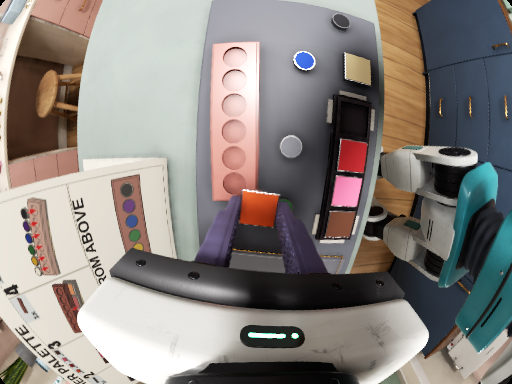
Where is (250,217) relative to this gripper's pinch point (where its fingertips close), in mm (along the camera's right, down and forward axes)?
(-9, 9, -1)

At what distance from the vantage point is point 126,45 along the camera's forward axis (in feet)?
0.624

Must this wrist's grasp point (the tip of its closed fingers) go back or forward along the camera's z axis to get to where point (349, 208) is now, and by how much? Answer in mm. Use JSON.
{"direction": "forward", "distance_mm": 26}

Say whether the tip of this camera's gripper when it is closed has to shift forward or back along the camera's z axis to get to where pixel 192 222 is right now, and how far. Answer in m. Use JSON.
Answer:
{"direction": "forward", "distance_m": 0.063}

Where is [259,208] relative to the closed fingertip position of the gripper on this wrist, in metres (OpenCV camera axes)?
(0.001, -0.001, -0.004)

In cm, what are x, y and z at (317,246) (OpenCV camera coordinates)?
(9.1, 8.0, 26.3)

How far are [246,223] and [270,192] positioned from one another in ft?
0.143

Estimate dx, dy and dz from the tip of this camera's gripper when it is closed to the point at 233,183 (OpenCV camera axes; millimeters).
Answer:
(-30, -28, 17)

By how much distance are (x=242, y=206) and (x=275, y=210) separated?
1.40 inches

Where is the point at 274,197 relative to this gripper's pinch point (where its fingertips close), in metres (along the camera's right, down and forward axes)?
(0.017, -0.013, -0.008)

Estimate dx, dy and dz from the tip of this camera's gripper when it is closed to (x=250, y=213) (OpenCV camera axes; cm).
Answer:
(-0.9, 0.5, -0.3)

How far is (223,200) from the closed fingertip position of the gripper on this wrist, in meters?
0.049

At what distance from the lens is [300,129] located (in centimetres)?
21.8

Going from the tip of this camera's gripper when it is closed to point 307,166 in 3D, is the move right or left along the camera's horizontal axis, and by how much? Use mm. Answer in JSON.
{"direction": "right", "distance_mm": 61}

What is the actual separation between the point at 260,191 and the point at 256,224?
38 mm

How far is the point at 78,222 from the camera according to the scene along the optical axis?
0.142 meters

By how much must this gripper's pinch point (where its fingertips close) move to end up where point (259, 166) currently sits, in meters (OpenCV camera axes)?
(0.001, -0.050, 0.024)

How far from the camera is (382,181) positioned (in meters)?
1.073

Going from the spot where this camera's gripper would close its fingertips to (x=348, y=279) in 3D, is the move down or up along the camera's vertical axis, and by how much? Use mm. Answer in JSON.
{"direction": "down", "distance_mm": 21}

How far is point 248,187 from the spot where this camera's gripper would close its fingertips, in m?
0.029
